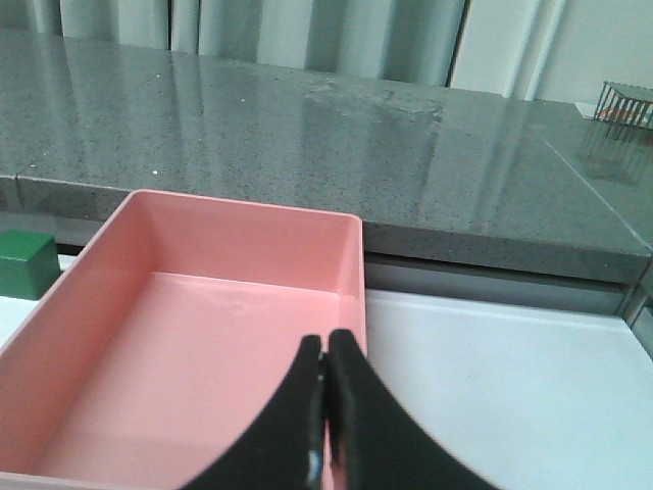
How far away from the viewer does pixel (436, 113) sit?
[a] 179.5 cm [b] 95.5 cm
b
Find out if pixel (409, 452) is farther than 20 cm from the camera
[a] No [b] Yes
a
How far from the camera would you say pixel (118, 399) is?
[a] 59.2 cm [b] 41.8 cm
b
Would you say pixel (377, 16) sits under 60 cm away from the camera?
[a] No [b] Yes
a
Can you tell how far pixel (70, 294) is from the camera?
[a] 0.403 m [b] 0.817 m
a
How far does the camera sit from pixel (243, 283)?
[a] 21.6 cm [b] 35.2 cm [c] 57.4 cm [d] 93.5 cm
c
